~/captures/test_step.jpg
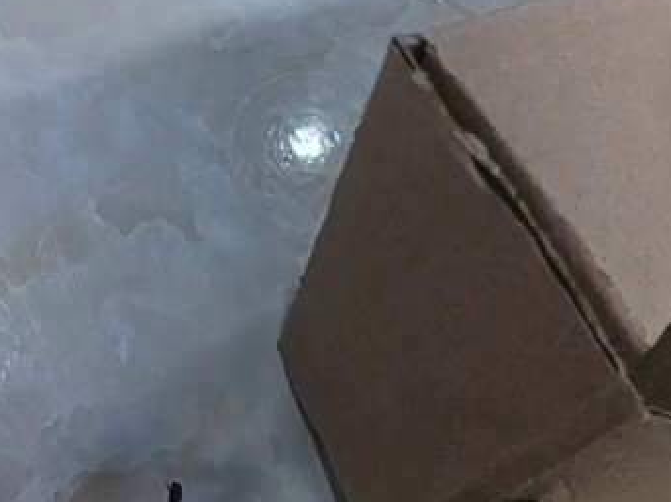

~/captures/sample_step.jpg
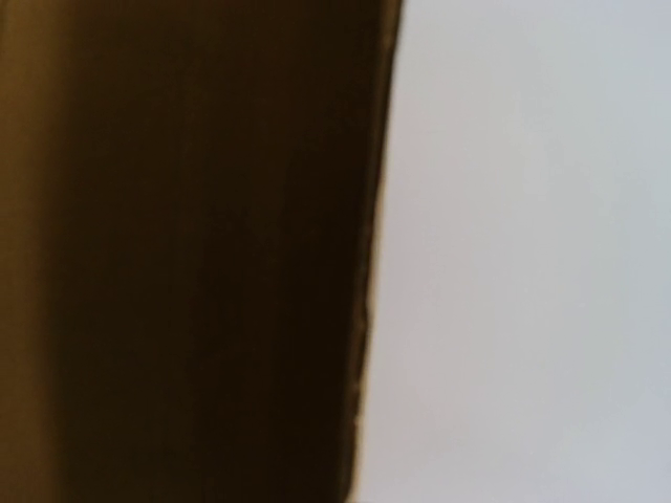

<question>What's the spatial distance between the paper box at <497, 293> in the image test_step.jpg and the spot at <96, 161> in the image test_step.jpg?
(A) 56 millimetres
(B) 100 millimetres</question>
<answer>(B)</answer>
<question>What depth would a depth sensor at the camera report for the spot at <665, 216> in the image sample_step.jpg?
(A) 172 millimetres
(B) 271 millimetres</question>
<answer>(A)</answer>
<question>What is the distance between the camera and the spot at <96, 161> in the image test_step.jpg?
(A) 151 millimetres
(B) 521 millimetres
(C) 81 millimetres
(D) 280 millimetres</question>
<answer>(A)</answer>
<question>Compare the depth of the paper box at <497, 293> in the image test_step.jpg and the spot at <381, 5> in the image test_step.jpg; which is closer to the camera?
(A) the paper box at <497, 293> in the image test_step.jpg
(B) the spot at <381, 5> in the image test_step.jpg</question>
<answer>(A)</answer>
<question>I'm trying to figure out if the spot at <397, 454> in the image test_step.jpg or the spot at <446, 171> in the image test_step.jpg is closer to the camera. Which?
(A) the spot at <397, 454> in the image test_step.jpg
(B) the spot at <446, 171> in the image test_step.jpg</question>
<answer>(B)</answer>
